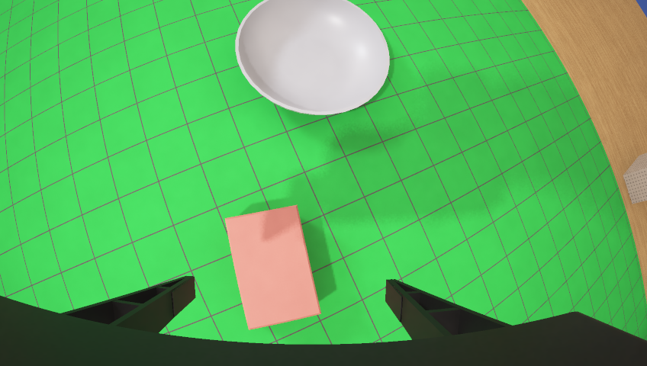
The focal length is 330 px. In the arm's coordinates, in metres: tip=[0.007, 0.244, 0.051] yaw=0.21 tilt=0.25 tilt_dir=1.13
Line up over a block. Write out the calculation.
Block: at (272, 267)
Where the gripper would land: (277, 279)
Gap right in the picture ≈ -0.004 m
Gap up in the picture ≈ 0.009 m
Picture right, in the arm's axes = (cos(yaw), sin(yaw)) = (cos(0.21), sin(0.21)) = (0.978, 0.208)
Picture up, in the arm's axes = (-sin(yaw), cos(yaw)) = (-0.208, 0.978)
Move = gap right × picture right + gap up × picture up = -0.004 × (0.978, 0.208) + 0.009 × (-0.208, 0.978) = (-0.006, 0.008) m
New position = tip + move = (0.007, 0.244) + (-0.006, 0.008) = (0.001, 0.252) m
Length of the move = √((-0.006)² + 0.008²) = 0.010 m
Lined up to begin with (within 0.02 m)? 0.010 < 0.02, so yes
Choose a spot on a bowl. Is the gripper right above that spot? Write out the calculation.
Bowl: at (312, 55)
Where the gripper would land: (277, 279)
Gap right in the picture ≈ 0.031 m
Gap up in the picture ≈ 0.220 m
Picture right, in the arm's axes = (cos(yaw), sin(yaw)) = (cos(0.21), sin(0.21)) = (0.978, 0.208)
Picture up, in the arm's axes = (-sin(yaw), cos(yaw)) = (-0.208, 0.978)
Move = gap right × picture right + gap up × picture up = 0.031 × (0.978, 0.208) + 0.220 × (-0.208, 0.978) = (-0.015, 0.222) m
New position = tip + move = (0.007, 0.244) + (-0.015, 0.222) = (-0.008, 0.466) m
Length of the move = √((-0.015)² + 0.222²) = 0.223 m
Lined up (within 0.02 m)? 0.223 ≥ 0.02, so no
